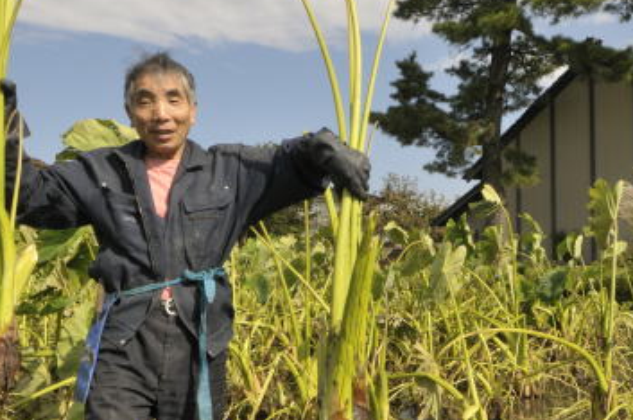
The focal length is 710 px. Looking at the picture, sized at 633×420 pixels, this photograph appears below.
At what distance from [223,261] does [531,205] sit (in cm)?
1475

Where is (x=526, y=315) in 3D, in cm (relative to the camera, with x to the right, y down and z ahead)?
(99, 50, 342)

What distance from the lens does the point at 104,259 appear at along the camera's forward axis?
1.67 meters

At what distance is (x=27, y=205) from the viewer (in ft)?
5.45

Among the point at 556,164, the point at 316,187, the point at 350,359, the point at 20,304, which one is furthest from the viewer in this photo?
the point at 556,164

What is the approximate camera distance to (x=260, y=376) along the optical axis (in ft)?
8.85

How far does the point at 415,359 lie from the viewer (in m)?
2.87

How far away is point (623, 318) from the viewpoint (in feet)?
11.7

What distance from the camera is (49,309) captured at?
2242mm

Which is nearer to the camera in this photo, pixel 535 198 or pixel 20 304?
pixel 20 304

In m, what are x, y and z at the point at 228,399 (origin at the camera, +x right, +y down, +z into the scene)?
(-0.33, 0.71, 2.62)

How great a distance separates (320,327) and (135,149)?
2.18 ft

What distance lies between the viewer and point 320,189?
178cm

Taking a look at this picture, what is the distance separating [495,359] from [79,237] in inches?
76.3

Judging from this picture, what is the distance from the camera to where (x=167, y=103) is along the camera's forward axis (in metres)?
1.75

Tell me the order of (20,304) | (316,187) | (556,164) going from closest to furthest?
(316,187), (20,304), (556,164)

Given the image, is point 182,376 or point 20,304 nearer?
point 182,376

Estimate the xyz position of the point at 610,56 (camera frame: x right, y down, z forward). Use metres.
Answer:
(5.18, -2.68, 13.20)

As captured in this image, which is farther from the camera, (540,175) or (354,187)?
(540,175)

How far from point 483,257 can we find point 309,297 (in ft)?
4.95

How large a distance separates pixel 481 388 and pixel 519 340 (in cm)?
25

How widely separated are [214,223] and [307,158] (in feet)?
0.91

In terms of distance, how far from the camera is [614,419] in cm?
248
